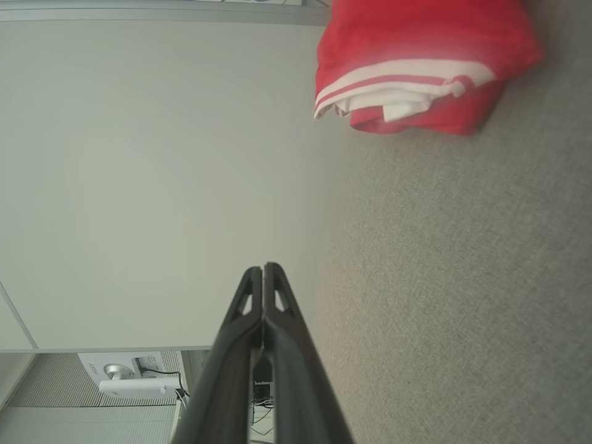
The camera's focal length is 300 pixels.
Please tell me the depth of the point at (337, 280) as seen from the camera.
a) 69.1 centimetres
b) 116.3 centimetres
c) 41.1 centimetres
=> c
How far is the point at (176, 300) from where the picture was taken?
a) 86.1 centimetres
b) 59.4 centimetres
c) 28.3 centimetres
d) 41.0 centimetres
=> a
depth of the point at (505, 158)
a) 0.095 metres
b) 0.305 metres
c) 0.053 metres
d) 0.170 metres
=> d
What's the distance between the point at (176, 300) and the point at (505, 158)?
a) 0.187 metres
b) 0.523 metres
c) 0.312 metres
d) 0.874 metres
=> d
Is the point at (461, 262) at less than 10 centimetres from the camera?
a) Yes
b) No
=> b
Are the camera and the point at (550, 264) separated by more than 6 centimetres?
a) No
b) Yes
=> b
